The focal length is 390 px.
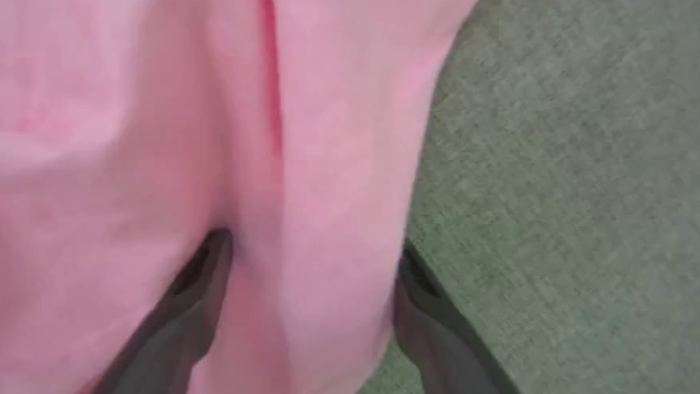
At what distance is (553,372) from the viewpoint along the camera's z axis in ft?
0.395

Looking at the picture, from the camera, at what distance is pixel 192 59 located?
0.079 metres

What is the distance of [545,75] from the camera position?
0.103 meters

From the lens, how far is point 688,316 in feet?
0.417

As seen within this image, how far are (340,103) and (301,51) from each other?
0.013 metres

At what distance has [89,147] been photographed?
0.247ft

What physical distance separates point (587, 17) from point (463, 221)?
2.34 inches

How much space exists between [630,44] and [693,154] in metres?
0.038

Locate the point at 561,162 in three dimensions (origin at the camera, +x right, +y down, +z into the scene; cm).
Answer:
(5.5, -0.9, 10.8)

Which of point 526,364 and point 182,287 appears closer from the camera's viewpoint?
point 182,287

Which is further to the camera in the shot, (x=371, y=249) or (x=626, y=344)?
(x=626, y=344)

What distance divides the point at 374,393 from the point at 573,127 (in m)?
0.089

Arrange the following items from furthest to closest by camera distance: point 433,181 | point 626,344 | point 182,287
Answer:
point 626,344 → point 433,181 → point 182,287

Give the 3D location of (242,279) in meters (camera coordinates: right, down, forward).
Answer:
(-0.027, 0.021, 0.097)

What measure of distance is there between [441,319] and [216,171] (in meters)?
0.058

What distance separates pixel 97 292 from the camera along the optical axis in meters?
0.089

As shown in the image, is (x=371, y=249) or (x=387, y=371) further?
(x=387, y=371)

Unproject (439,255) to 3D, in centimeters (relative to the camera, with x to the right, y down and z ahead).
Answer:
(2.3, 1.5, 10.6)

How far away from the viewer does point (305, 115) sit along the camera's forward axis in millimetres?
80

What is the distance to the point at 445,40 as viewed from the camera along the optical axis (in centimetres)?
9.1

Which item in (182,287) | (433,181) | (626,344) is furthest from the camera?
(626,344)

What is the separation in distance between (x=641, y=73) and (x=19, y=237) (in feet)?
0.531

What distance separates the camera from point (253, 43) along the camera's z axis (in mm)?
81
